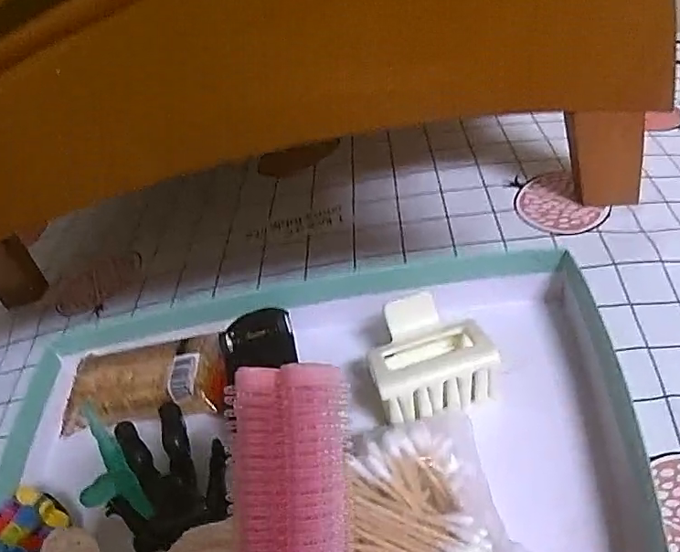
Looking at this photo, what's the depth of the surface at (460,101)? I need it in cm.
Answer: about 18.4 cm
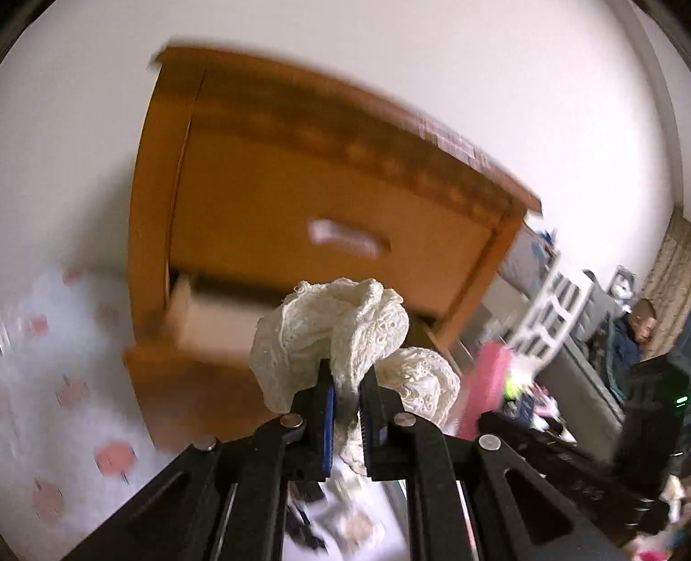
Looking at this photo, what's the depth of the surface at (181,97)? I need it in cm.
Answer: about 17.7 cm
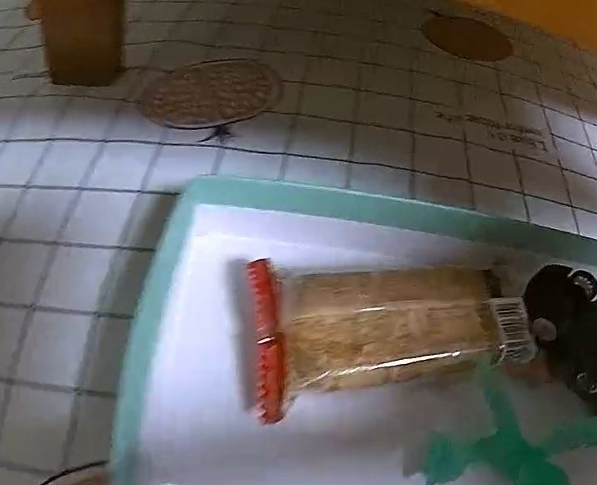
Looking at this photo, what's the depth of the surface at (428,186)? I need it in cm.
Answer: about 23.9 cm
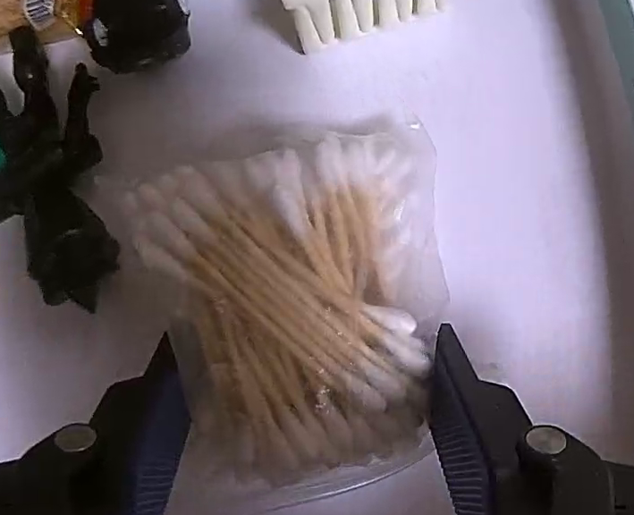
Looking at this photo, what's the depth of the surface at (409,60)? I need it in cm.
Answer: about 16.8 cm
